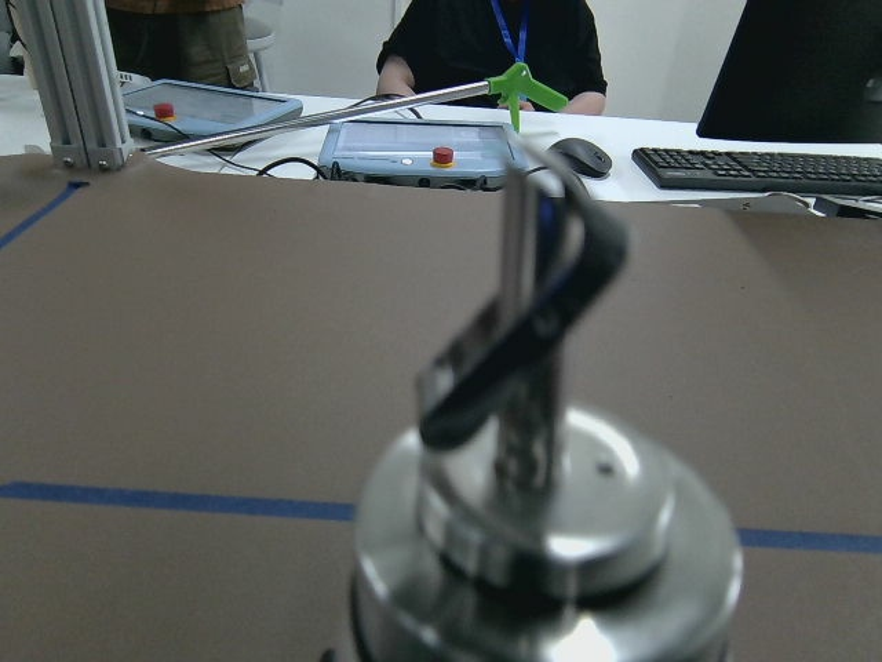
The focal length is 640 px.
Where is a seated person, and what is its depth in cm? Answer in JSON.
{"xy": [489, 42], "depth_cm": 153.5}
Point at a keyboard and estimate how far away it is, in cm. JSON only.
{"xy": [772, 168], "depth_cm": 99.4}
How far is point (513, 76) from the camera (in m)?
1.04
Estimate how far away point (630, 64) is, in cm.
231.9
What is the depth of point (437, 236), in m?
0.54
